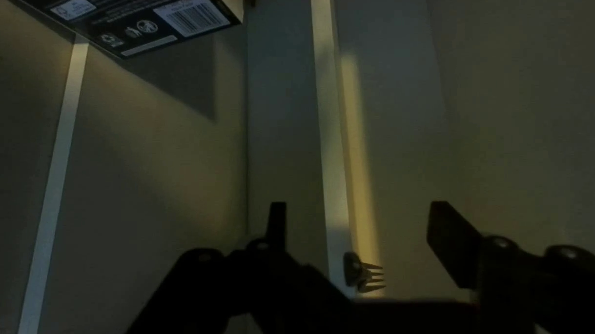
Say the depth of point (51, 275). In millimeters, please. 217
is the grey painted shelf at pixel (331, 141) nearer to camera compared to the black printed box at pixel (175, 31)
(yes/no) Yes
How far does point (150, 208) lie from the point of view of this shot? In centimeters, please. 32.9
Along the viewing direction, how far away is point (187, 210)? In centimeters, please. 40.0
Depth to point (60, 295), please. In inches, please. 8.7
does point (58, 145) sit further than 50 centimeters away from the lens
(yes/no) No
